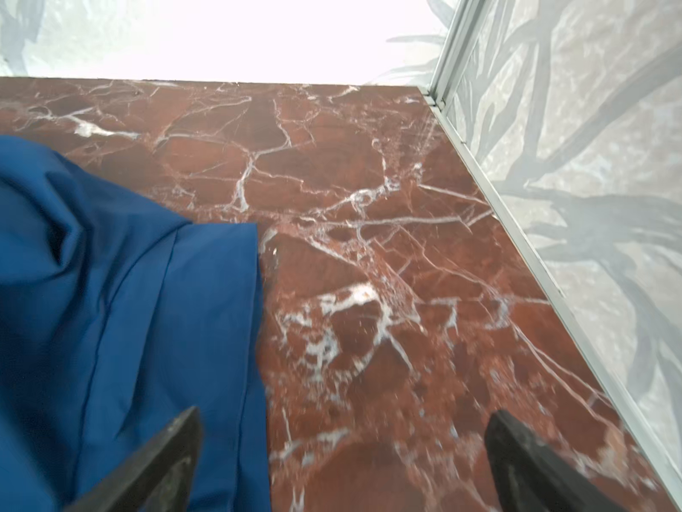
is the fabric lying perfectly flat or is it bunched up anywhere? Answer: it's not perfectly flat, as it's bunched up and creased toward the left side.
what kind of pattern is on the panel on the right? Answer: it has grey branch-like shapes on a pale, mottled background.
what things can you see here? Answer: there's a blue cloth on a reddish-brown marbled surface, pale patterned panels around the edge, and two dark gripper fingers.
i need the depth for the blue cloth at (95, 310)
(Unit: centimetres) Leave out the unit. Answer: 14.3
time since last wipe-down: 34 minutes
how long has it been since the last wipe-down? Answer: 34 minutes
